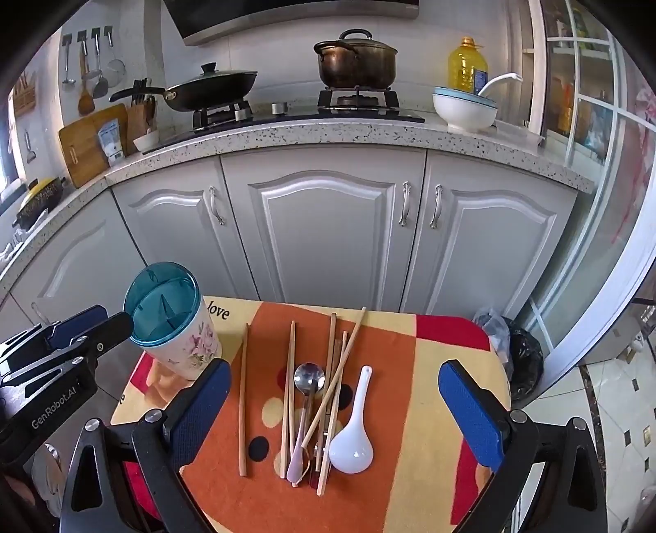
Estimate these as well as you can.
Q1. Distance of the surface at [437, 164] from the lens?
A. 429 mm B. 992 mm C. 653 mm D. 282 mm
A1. A.

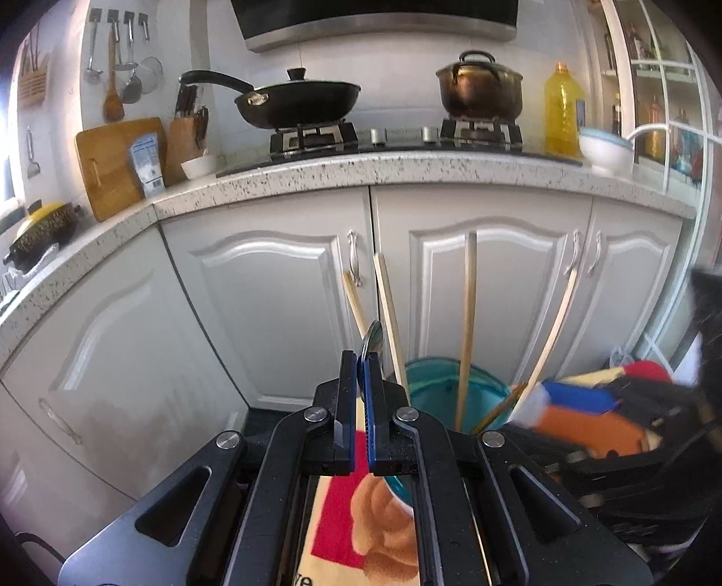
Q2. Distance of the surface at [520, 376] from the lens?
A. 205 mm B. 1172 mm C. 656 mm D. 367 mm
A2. C.

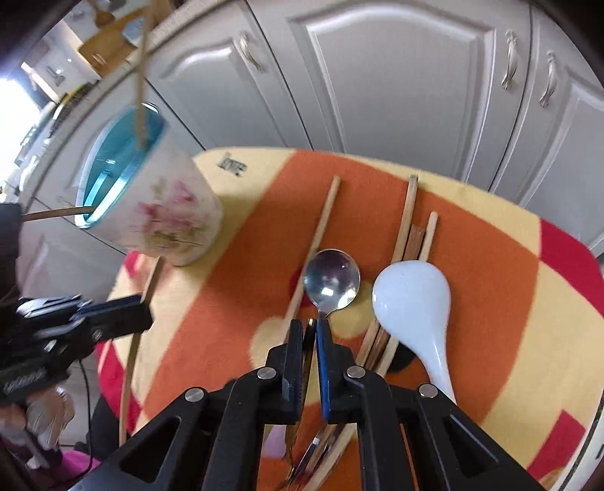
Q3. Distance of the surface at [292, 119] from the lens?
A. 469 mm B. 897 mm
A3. A.

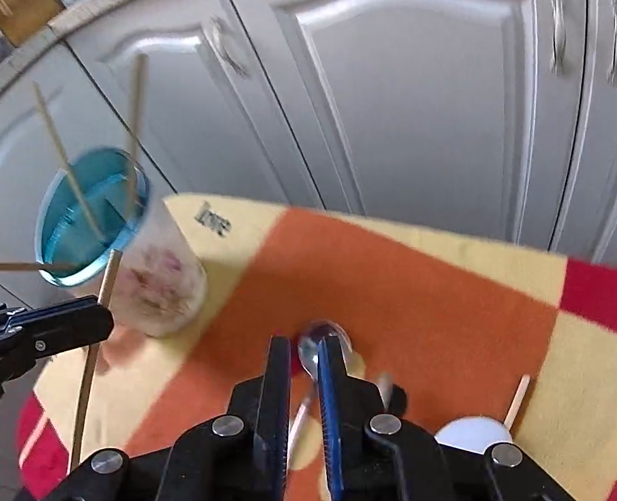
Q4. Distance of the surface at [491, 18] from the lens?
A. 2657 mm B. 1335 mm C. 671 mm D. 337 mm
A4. D.

